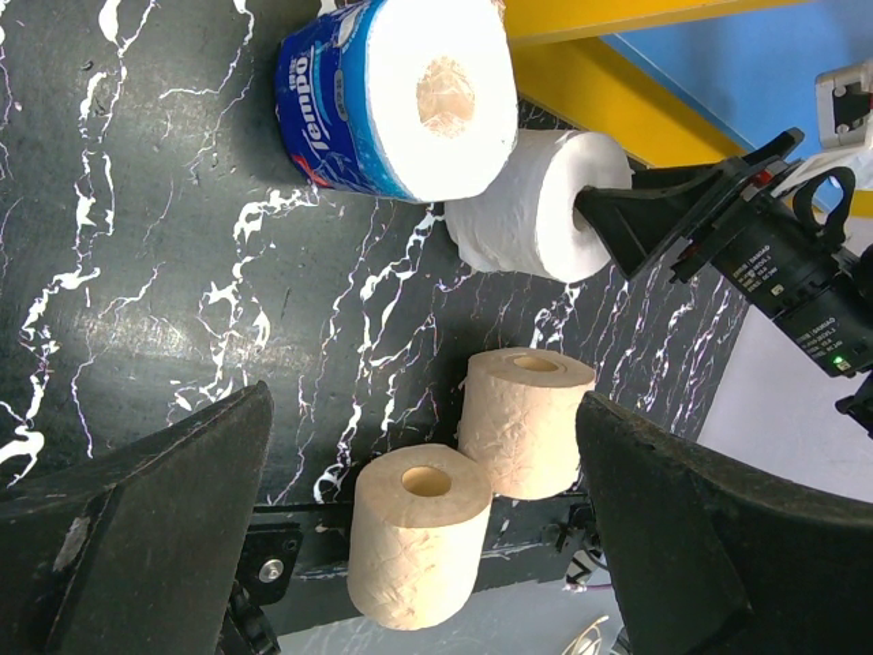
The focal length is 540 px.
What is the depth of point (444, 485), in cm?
44.3
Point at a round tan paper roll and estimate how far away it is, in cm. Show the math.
Position in the image: (423, 498)
Opposite edges: (410, 629), (428, 444)
Span in the image = sqrt((428 - 410)^2 + (629 - 444)^2) = 186 px
Real span ≈ 14.8 cm
Distance from the camera = focal length * real span / span in the image = 540 * 14.8 / 186 = 43.0 cm
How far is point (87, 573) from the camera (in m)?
0.070
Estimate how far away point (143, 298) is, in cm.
31.8
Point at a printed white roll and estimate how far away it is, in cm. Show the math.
Position in the image: (523, 225)
Opposite edges: (528, 271), (547, 131)
Span in the image = sqrt((547 - 528)^2 + (271 - 131)^2) = 141 px
Real span ≈ 9.9 cm
Distance from the camera = focal length * real span / span in the image = 540 * 9.9 / 141 = 37.9 cm
